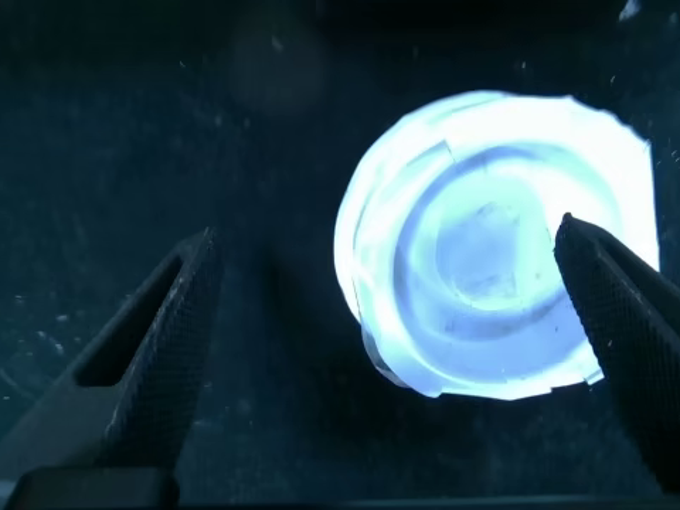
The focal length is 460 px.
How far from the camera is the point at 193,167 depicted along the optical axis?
6.01 inches

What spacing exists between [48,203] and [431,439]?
168mm

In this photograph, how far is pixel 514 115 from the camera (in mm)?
126

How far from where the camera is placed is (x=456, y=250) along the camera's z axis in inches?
5.91

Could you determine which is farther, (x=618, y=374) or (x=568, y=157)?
(x=568, y=157)

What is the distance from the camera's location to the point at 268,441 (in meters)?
0.184

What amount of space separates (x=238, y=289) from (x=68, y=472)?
10.5 cm

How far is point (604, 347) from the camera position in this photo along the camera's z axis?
9.7 cm

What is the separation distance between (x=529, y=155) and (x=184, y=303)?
101mm

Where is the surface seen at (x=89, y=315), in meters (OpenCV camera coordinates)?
(-0.089, 0.022, 0.165)

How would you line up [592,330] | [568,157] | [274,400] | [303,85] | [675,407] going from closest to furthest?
[675,407], [592,330], [568,157], [303,85], [274,400]

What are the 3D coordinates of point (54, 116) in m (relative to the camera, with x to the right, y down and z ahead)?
(-0.090, -0.044, 0.146)

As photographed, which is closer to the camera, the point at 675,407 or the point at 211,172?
the point at 675,407

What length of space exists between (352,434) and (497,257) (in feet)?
0.304

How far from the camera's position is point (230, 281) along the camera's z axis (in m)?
0.165

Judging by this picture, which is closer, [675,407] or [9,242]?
[675,407]

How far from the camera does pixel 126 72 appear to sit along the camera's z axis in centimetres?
14.3

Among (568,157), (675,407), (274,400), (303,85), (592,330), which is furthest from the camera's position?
(274,400)

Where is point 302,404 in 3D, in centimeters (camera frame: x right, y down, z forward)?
(-1.5, 5.9, 18.0)

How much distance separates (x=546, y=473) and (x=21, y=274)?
8.77 inches

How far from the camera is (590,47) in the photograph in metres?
0.149

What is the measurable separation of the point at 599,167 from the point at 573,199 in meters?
0.013

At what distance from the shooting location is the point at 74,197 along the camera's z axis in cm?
15.3
